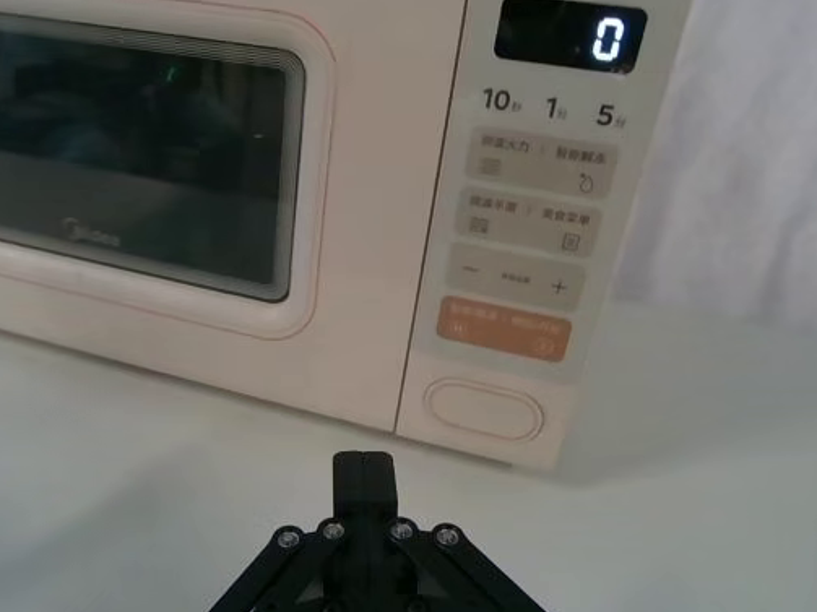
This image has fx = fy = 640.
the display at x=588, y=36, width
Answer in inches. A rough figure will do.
Roughly 1 inch
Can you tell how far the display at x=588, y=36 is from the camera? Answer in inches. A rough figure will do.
Roughly 10 inches
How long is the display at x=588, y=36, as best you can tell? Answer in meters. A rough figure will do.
Roughly 0.05 meters
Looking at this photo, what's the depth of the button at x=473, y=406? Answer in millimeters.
Roughly 314 millimeters
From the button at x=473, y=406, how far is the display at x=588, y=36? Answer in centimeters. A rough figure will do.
Roughly 18 centimeters
